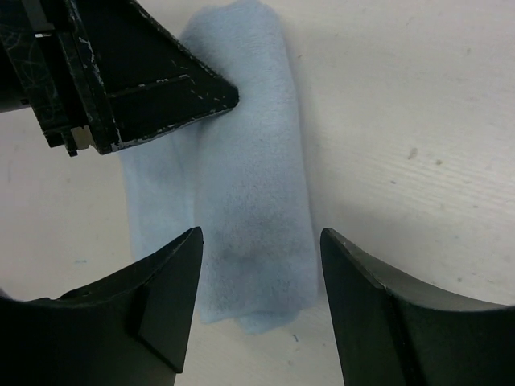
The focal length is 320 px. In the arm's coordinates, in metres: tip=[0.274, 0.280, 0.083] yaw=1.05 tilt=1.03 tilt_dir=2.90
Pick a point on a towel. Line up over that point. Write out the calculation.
Towel: pixel (224, 174)
Spot straight below the gripper: (284, 235)
Gap right in the image ≈ -0.035 m
Gap up in the image ≈ 0.035 m
Image right, in the arm's axes = (cos(yaw), sin(yaw)) = (cos(1.05), sin(1.05)) = (0.498, 0.867)
Image up, in the arm's axes = (-sin(yaw), cos(yaw)) = (-0.867, 0.498)
Move = gap right * image right + gap up * image up = -0.035 * (0.498, 0.867) + 0.035 * (-0.867, 0.498) = (-0.048, -0.013) m
Target = tip + move = (0.274, 0.280) + (-0.048, -0.013) = (0.226, 0.267) m
Distance to move = sqrt((-0.048)^2 + (-0.013)^2) = 0.050 m
Lined up already (within 0.02 m)? 0.050 >= 0.02, so no
